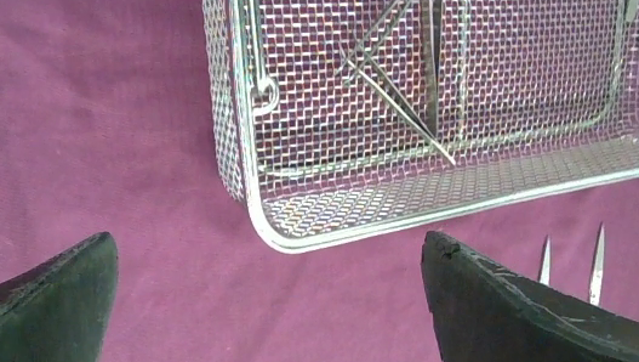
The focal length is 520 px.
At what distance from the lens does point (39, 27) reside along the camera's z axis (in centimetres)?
22.8

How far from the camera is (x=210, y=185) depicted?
28.4 centimetres

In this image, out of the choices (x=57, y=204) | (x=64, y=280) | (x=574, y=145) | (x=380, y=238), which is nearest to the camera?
(x=64, y=280)

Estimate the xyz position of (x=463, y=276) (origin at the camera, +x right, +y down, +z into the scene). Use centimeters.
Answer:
(3.2, 2.1, 11.9)

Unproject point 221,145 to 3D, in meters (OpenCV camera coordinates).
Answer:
(-0.049, -0.018, 0.257)

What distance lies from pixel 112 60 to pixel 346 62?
13.1 cm

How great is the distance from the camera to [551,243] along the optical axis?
1.403 ft

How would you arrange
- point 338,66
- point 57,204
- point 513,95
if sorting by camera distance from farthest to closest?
point 513,95, point 338,66, point 57,204

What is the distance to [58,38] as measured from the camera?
0.23 m

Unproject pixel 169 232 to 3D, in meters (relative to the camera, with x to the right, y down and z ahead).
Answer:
(-0.082, 0.028, 0.279)

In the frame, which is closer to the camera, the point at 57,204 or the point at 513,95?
the point at 57,204

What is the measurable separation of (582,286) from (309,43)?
328mm

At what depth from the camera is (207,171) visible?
28.2 centimetres

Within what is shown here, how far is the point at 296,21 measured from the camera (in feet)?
0.95

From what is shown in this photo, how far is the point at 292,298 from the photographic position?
325mm

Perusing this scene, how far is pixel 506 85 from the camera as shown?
36.8cm

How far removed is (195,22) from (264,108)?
0.07m

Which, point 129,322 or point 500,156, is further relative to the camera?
point 500,156

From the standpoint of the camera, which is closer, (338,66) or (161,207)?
(161,207)

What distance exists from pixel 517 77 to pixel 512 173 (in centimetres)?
7.0

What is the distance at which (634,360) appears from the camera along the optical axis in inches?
2.57

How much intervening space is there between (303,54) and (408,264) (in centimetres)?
16.2

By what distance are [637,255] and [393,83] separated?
1.032 feet
